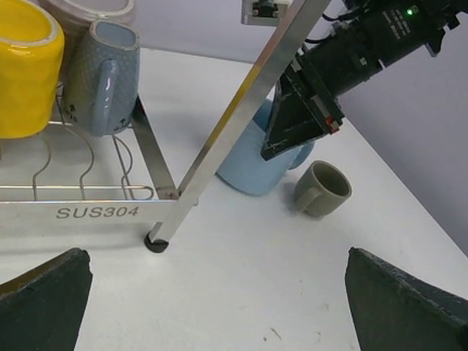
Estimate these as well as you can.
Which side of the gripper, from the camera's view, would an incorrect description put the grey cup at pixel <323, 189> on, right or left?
left
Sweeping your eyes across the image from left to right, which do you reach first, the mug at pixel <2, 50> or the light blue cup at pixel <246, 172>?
the mug
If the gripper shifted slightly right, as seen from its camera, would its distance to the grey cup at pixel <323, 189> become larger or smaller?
smaller
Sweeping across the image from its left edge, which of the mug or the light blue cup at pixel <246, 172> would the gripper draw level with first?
the mug
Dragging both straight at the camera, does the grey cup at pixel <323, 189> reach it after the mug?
yes
